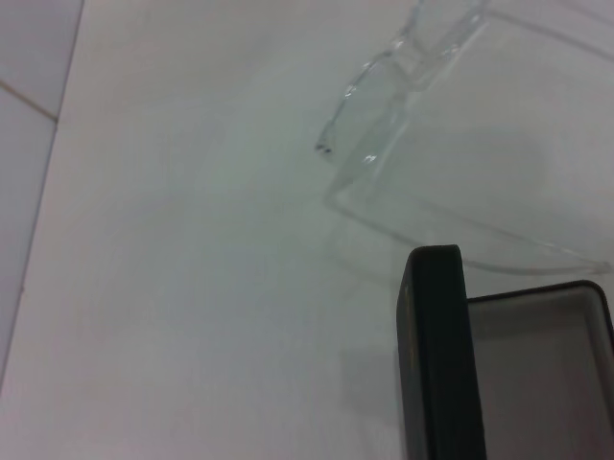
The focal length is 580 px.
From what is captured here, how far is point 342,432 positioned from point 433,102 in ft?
0.625

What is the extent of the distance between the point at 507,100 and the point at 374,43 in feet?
0.327

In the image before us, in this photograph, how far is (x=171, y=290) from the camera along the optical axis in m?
0.377

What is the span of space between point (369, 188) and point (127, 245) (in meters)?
0.179

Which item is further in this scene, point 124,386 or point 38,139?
point 38,139

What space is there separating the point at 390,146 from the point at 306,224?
0.223 ft

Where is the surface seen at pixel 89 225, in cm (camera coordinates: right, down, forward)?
(-15.5, -0.5, 43.3)

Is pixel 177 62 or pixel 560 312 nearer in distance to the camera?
pixel 560 312

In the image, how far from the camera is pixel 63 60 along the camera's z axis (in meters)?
0.505

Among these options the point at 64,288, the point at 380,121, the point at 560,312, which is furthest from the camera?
the point at 64,288

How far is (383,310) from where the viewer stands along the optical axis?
0.308m

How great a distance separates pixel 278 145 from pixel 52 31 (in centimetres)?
25.3

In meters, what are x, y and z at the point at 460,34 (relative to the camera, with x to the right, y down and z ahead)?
(0.095, -0.117, 0.349)

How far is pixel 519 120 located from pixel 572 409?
14.8 cm

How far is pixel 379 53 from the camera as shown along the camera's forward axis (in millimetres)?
372

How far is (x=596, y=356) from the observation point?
0.261 m

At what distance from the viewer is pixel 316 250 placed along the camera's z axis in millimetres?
339

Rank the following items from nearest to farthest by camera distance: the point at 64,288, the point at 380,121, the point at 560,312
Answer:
the point at 560,312 < the point at 380,121 < the point at 64,288

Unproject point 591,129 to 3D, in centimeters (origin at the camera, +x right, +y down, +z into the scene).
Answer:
(14.4, -5.1, 29.3)

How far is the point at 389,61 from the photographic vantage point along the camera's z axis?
366 millimetres

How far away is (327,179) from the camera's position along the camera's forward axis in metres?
0.354

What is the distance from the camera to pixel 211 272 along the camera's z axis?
36.8cm
